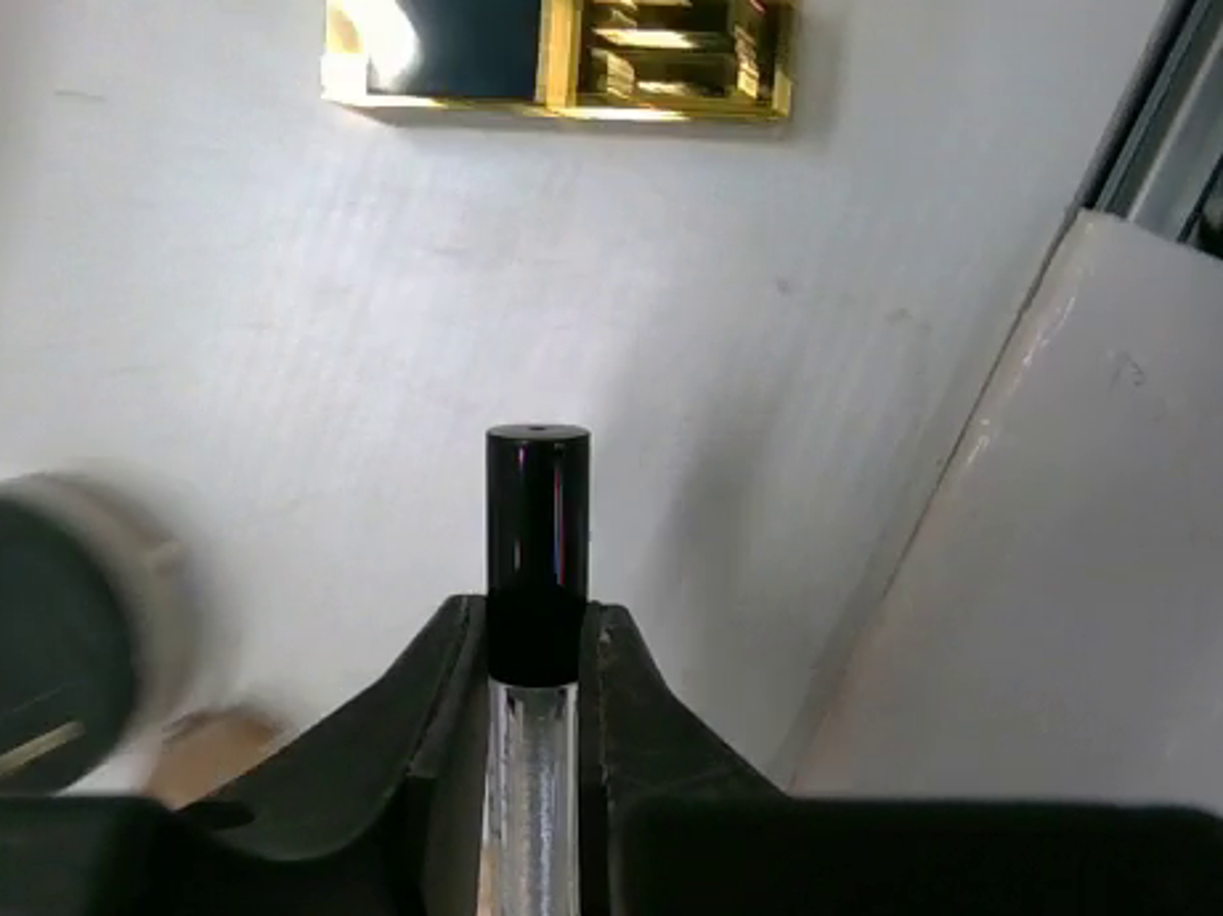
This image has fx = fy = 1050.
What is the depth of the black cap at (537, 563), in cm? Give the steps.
Physical span: about 3.5 cm
Edges: (536, 686), (540, 426)
Span in pixels = sqrt((540 - 536)^2 + (686 - 426)^2) = 260 px
Distance = focal length * physical span / span in pixels = 1050 * 3.5 / 260 = 14.1 cm
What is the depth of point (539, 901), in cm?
14.9
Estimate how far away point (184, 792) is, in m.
0.195
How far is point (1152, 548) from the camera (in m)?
0.188
